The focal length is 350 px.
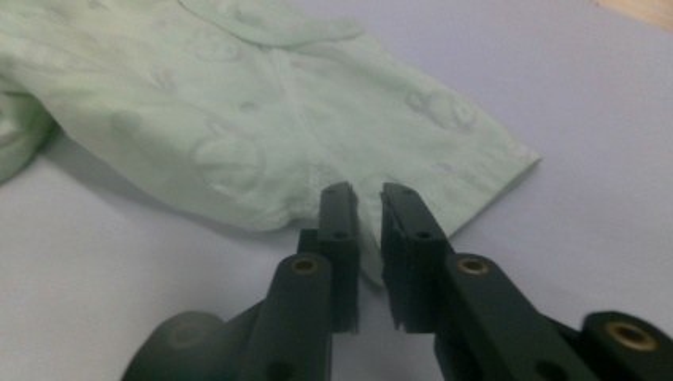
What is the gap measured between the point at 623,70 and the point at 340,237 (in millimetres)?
196

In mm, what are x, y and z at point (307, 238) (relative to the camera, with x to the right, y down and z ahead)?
(-7, 11, 79)

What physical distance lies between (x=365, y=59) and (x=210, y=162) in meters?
0.09

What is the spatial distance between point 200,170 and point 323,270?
0.05 m

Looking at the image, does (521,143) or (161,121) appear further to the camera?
(521,143)

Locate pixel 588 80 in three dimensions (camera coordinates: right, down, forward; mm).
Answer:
(128, -56, 174)

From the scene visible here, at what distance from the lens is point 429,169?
0.12 metres

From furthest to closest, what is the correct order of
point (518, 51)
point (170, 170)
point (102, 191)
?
point (518, 51) > point (102, 191) > point (170, 170)

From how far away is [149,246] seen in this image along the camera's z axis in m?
0.11

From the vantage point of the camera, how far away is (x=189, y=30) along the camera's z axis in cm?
16.6

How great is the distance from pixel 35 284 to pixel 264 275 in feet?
0.23

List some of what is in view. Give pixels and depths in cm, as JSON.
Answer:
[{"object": "garment", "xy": [262, 119], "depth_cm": 12.8}]

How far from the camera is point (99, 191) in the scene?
0.12 m

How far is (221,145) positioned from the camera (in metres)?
0.10

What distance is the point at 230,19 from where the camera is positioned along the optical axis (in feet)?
0.56

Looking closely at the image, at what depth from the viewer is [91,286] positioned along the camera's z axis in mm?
106

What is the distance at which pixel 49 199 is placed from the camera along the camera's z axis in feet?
0.39

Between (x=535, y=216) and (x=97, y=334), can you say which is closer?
(x=97, y=334)
